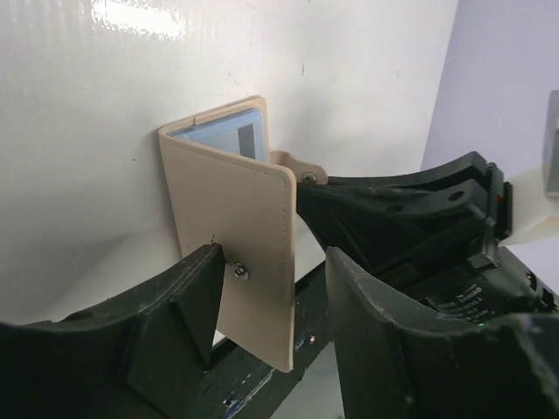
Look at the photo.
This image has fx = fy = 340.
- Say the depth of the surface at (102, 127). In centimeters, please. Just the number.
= 13.5
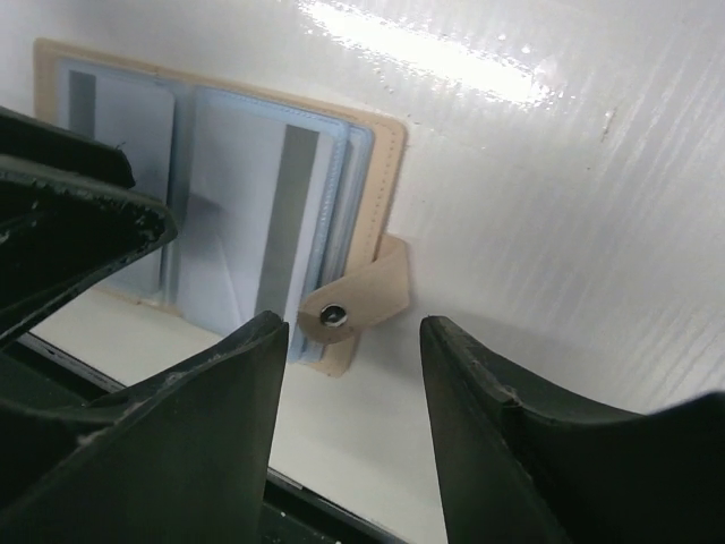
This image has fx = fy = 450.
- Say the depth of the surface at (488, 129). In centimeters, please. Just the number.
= 15.1
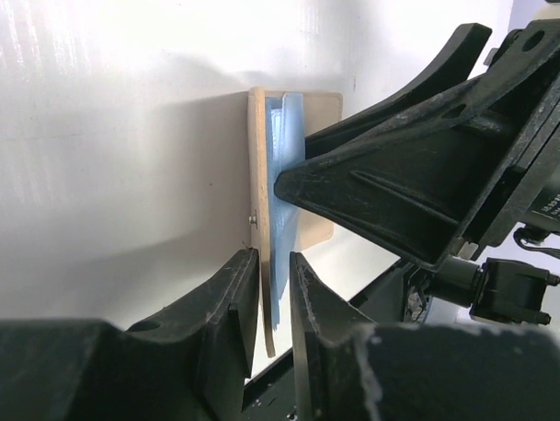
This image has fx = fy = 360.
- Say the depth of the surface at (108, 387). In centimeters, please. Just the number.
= 3.6
